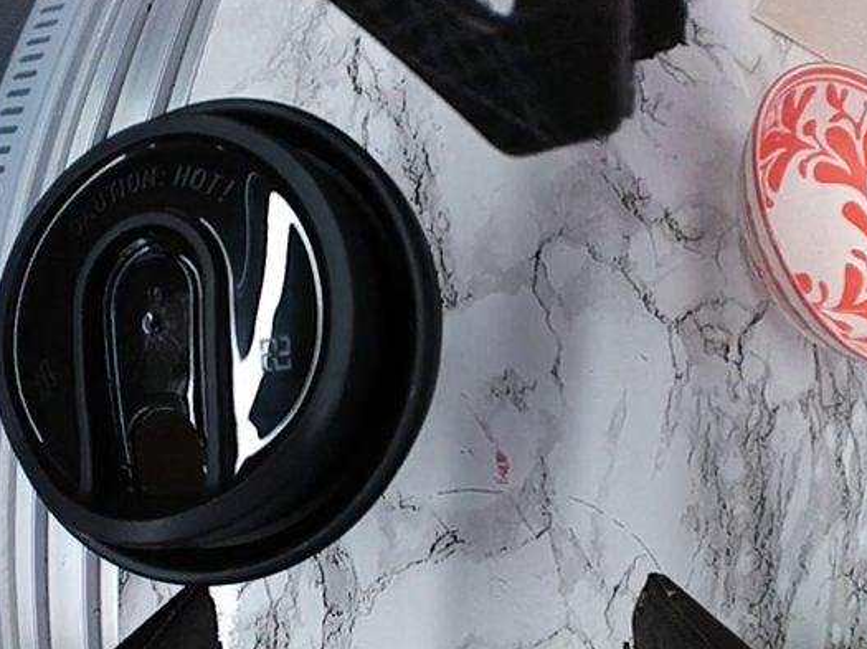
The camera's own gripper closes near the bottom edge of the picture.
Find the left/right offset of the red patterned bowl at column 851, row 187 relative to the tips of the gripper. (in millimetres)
right: 185 mm
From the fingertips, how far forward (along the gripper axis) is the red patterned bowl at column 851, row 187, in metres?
0.137 m
